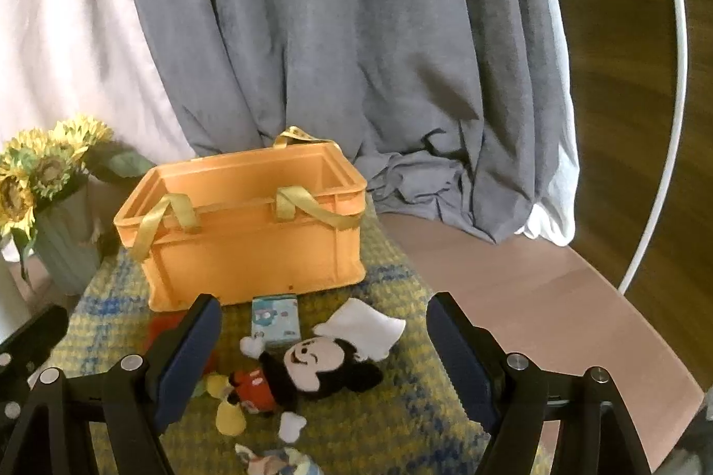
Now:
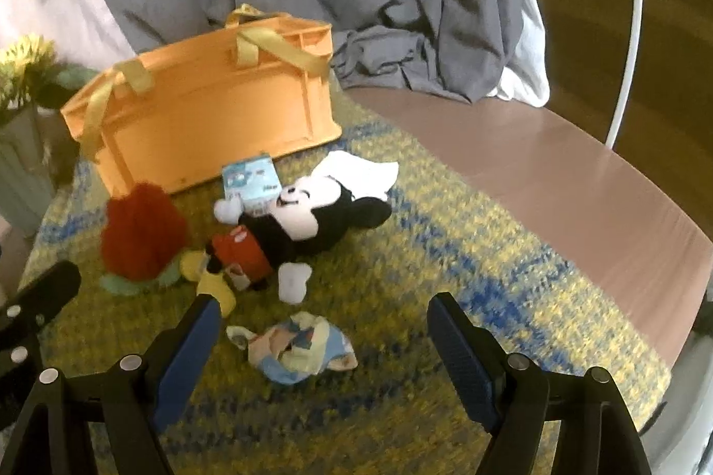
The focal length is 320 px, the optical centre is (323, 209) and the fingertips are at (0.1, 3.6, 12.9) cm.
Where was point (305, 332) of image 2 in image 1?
[291, 466]
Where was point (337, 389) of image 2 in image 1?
out of view
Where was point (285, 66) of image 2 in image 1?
[318, 221]
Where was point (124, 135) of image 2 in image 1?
[169, 253]
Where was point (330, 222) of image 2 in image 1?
[330, 381]
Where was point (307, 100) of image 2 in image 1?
[336, 248]
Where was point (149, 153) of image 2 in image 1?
[189, 272]
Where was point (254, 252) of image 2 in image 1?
[266, 395]
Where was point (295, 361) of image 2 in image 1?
out of view
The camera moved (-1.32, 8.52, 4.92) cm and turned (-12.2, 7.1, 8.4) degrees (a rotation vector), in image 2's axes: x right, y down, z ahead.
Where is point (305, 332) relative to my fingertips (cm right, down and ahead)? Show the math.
Same point in image 1: (291, 466)
Lens distortion: too large to triangulate
Depth by eye ≈ 15.9 cm
Right of the camera ≈ -0.9 cm
Down from the camera ≈ 6.5 cm
Offset = (right, down, depth) - fingertips = (-0.9, 6.5, 15.9) - (0.1, 3.6, 12.9) = (-1.0, 2.9, 3.0) cm
Between the fingers? no
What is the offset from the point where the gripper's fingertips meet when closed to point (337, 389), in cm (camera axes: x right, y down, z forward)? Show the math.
Same point in image 1: out of view, so can't triangulate
Depth by eye ≈ 16.5 cm
Right of the camera ≈ 0.8 cm
Down from the camera ≈ 10.5 cm
Offset = (right, down, depth) - fingertips = (0.8, 10.5, 16.5) - (0.1, 3.6, 12.9) = (0.7, 6.9, 3.6) cm
Between the fingers? no
